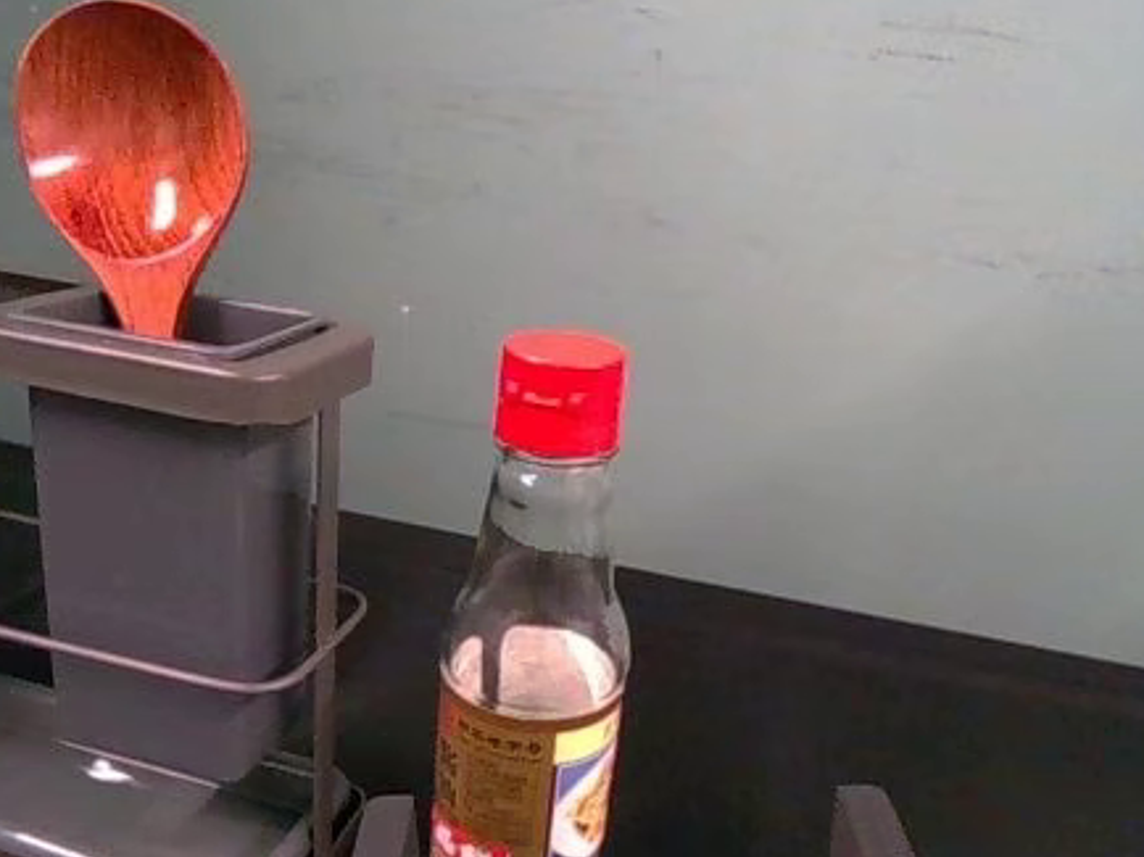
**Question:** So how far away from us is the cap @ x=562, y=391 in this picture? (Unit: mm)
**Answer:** 227 millimeters

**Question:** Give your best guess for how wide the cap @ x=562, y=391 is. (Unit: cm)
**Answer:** 2.8 centimeters

